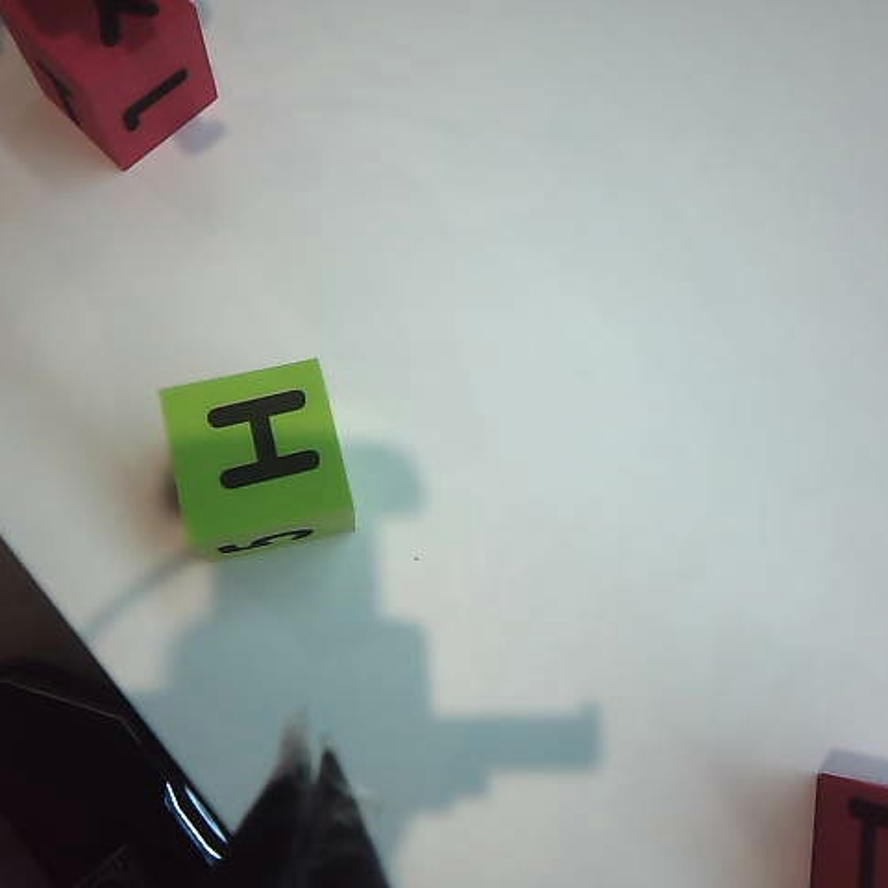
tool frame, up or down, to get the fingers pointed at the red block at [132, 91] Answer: Move up.
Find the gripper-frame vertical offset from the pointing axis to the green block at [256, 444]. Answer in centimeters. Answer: Move 5.4 centimeters down.
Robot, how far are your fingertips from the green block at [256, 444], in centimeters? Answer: It measures 17.0 centimeters.
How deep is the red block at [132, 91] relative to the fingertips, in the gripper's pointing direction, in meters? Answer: Roughly 0.260 meters.
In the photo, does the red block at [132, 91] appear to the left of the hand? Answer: yes
